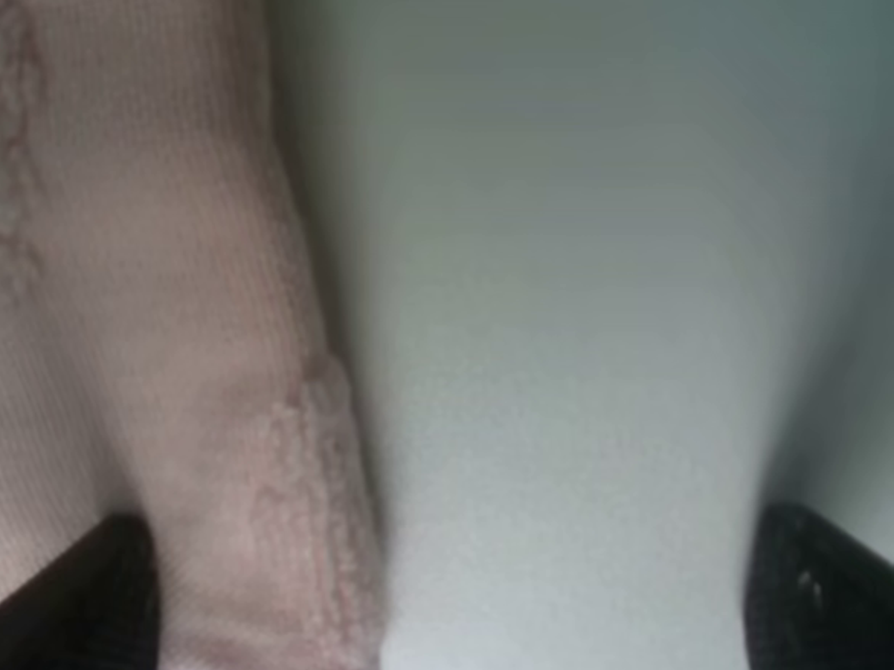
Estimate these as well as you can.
the pink towel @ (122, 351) less than 70 millimeters from the end effector fingertips
Yes
